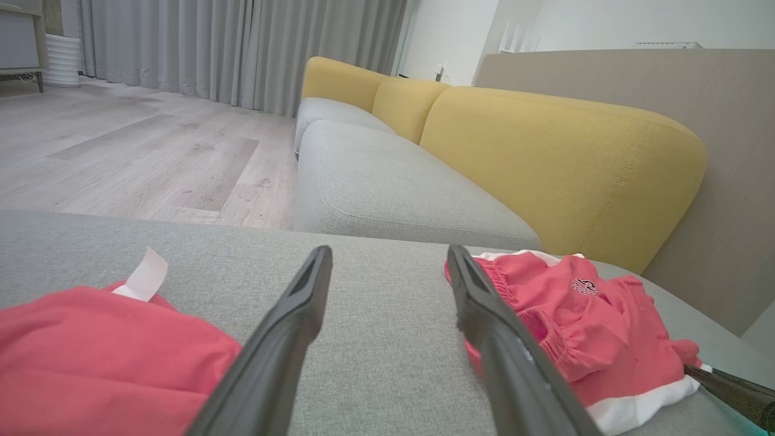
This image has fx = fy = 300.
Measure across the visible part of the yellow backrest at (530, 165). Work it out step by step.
True span ≈ 111.7 cm
Opposite edges: (420, 140), (690, 203)
Span in the image = √((690 − 420)² + (203 − 140)²) = 277 px
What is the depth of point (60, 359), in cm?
12.6
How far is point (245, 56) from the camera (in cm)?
293.0
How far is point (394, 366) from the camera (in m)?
0.20
